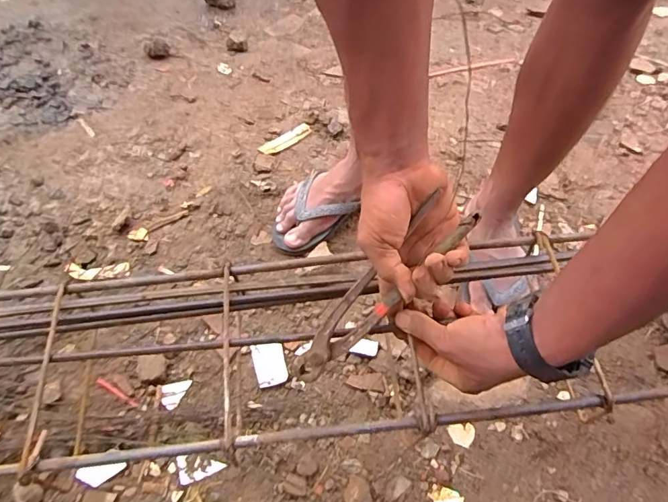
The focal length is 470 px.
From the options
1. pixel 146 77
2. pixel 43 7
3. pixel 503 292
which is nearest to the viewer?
pixel 503 292

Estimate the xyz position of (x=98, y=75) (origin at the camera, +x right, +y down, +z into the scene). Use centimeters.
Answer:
(-51.8, -38.5, 103.2)

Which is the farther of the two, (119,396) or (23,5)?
(23,5)

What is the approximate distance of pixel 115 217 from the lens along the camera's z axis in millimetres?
817

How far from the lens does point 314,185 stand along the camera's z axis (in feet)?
2.553

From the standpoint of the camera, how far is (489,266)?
1.706 feet

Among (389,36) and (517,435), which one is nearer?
(389,36)

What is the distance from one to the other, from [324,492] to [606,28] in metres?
0.590

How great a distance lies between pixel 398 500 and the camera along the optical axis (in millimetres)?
557

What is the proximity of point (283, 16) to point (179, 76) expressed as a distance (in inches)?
12.30

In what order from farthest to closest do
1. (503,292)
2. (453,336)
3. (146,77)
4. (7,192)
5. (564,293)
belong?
(146,77) > (7,192) > (503,292) > (453,336) > (564,293)

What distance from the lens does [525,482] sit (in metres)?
0.561

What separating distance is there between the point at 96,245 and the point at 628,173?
945mm

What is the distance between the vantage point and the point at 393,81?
0.375 metres

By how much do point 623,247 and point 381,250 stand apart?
18.1cm

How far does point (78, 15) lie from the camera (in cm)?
114.7

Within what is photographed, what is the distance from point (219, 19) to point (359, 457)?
1045 millimetres

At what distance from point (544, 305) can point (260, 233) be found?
1.723 feet

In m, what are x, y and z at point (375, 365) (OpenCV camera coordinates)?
(0.057, 0.159, 0.652)

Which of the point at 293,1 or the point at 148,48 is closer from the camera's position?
the point at 148,48

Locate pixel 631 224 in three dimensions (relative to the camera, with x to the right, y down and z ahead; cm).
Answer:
(19.1, -1.7, 30.4)

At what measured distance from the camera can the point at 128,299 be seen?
1.596ft

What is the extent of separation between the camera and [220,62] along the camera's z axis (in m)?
1.067
